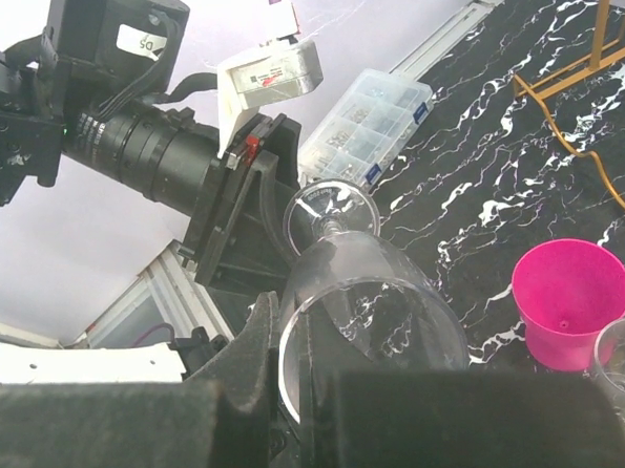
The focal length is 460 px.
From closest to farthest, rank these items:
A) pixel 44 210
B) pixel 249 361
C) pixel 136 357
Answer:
pixel 249 361 < pixel 136 357 < pixel 44 210

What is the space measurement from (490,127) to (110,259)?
635 mm

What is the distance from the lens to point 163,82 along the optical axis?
27.1 cm

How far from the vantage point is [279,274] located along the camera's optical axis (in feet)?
0.987

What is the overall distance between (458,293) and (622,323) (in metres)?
0.269

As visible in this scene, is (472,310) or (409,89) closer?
(472,310)

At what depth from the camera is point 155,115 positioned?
0.907ft

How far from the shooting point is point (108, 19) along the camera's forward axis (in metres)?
0.241

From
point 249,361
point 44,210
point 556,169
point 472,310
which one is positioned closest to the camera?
point 249,361

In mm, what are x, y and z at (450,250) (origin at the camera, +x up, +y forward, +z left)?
(-22, 601, -180)

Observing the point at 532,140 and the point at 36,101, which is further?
the point at 532,140

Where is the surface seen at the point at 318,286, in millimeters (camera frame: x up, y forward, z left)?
(-16, 135, -2)

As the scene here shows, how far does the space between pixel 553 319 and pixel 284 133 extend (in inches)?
13.27

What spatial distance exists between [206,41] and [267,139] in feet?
1.380

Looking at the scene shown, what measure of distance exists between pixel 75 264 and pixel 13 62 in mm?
538

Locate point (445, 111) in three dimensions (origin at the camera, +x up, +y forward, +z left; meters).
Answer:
(0.187, 0.704, -0.203)

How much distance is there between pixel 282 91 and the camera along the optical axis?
249mm

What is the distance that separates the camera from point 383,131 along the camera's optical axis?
68.5 cm

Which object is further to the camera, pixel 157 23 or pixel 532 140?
pixel 532 140

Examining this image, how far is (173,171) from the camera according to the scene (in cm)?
27.6

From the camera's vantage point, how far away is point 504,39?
2.365ft

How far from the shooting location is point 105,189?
2.221 ft

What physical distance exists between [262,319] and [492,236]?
1.735 ft
